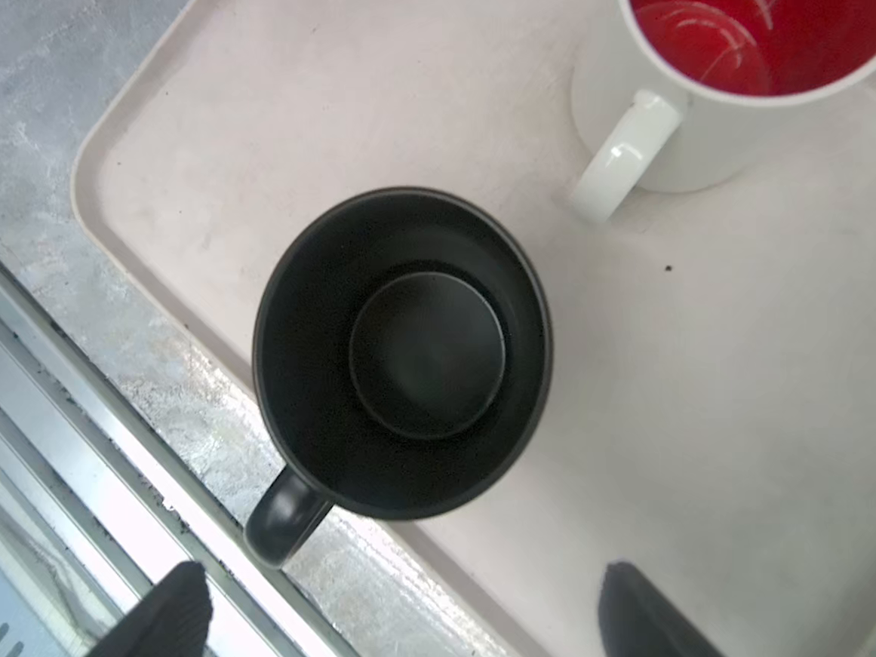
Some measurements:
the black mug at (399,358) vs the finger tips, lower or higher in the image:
higher
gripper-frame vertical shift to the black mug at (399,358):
4 cm down
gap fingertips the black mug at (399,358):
13 cm
